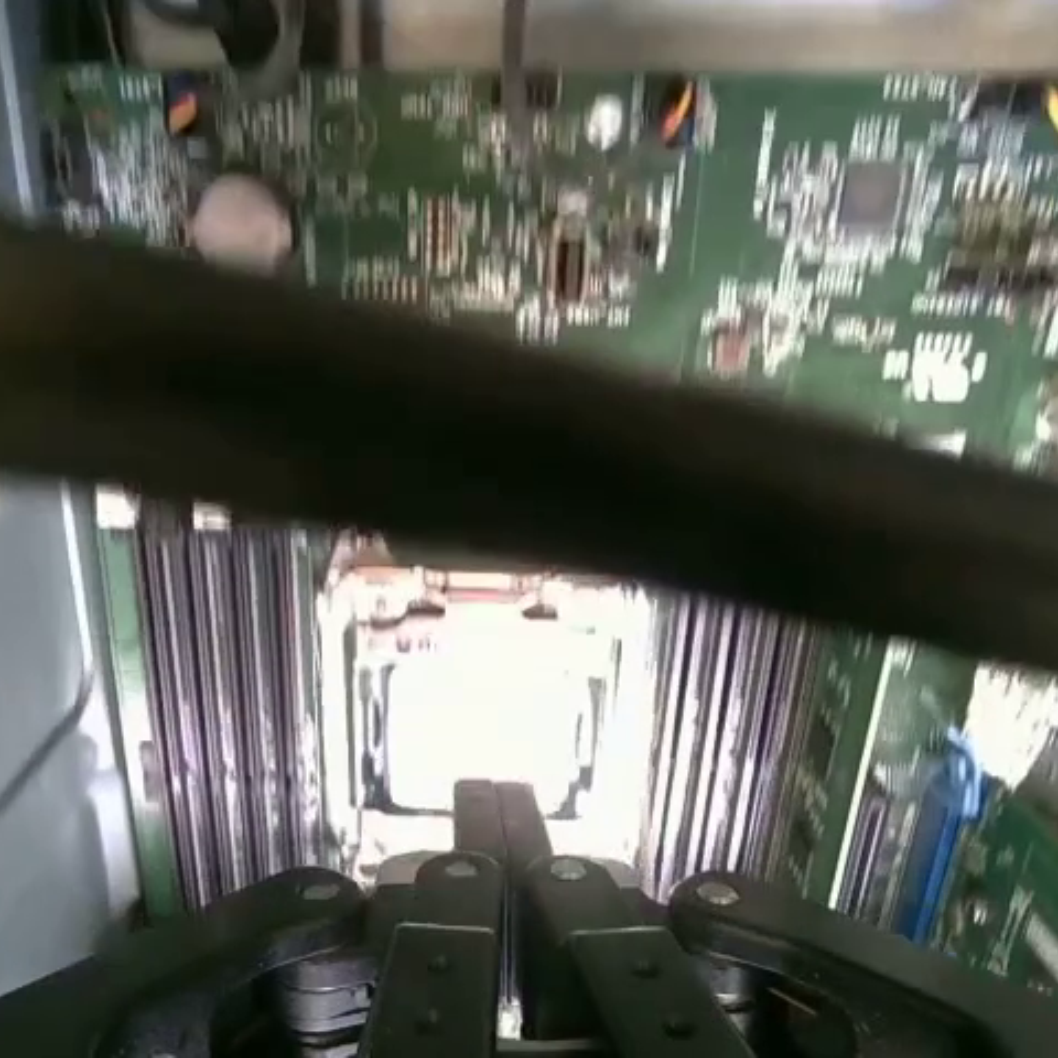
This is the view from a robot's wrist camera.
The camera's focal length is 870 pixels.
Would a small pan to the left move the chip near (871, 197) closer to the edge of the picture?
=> yes
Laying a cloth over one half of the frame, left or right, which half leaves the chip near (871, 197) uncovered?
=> left
